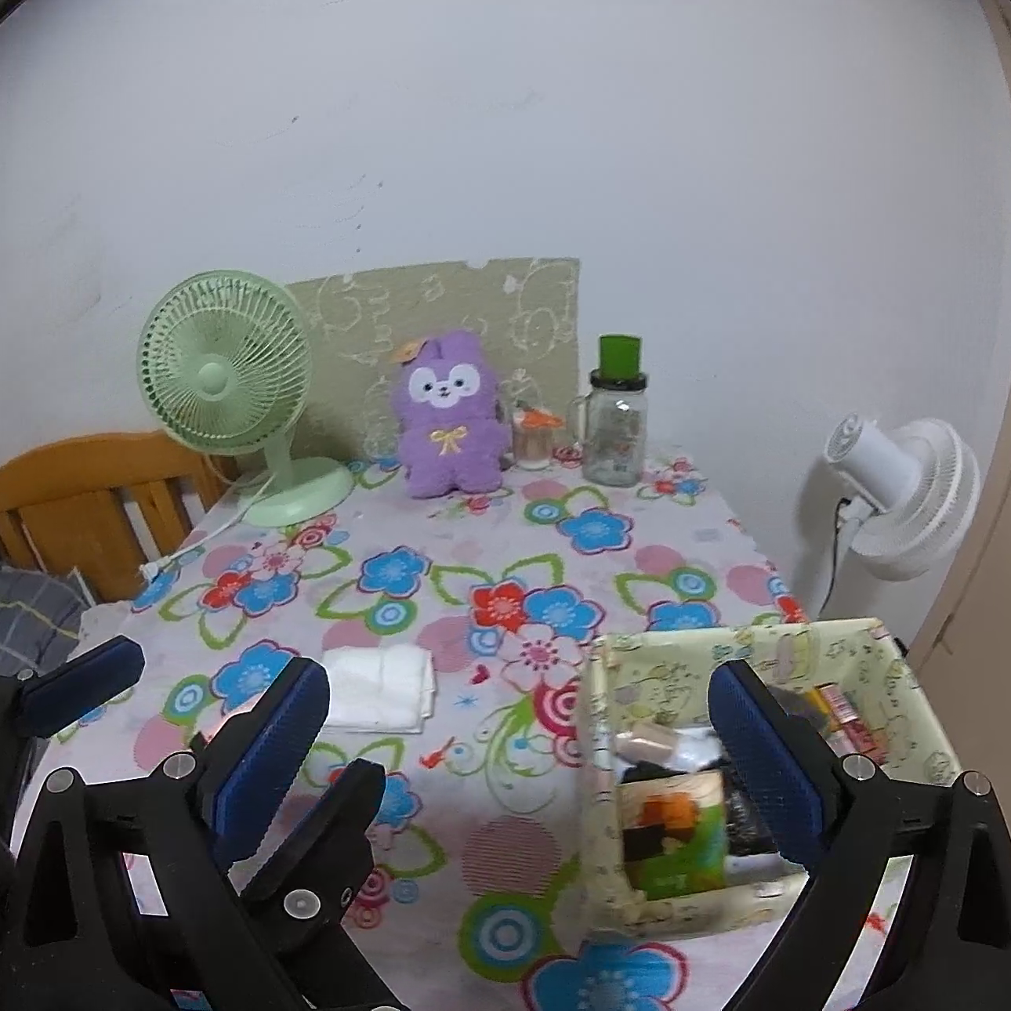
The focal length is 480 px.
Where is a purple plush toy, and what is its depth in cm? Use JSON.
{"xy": [453, 440], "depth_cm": 57.3}
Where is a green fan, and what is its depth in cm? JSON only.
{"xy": [227, 344], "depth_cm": 40.1}
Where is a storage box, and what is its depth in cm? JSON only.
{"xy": [645, 676], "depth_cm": 26.3}
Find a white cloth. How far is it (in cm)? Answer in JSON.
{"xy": [379, 686], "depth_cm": 32.1}
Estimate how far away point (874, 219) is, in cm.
51.3
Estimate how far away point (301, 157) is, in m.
0.465
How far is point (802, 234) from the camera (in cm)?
54.7
